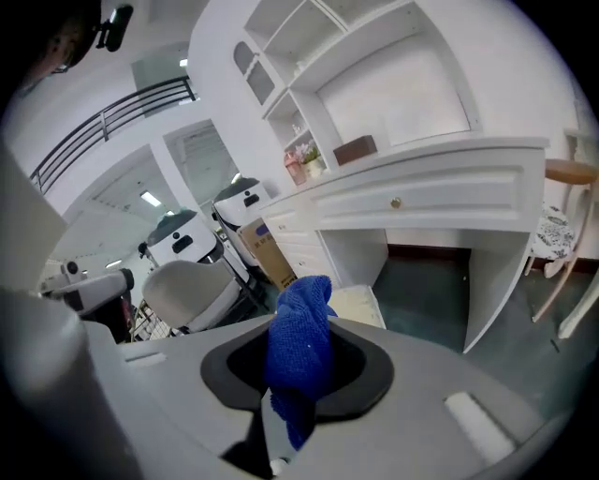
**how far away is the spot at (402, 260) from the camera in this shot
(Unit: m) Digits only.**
0.932

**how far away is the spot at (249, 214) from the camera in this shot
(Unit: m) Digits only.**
1.336

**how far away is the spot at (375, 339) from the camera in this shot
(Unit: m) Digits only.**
0.061

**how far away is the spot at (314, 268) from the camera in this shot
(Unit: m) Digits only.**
0.721

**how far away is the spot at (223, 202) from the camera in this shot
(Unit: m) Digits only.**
1.250

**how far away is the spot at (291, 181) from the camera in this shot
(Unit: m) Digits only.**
1.330

